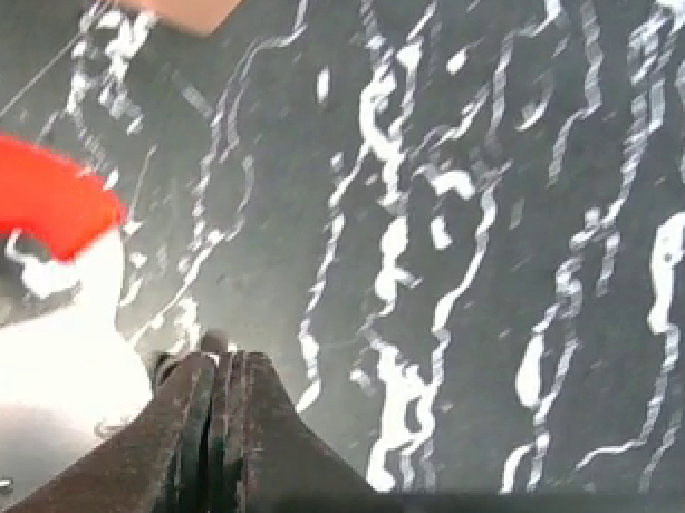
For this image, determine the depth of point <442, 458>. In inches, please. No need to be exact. 12 in.
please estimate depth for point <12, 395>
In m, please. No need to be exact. 0.25 m.
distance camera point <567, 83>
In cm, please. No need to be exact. 37 cm.
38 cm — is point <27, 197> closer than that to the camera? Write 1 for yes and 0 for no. 1
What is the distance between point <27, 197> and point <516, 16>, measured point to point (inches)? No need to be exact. 8 in.
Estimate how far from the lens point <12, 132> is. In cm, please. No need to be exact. 26 cm.
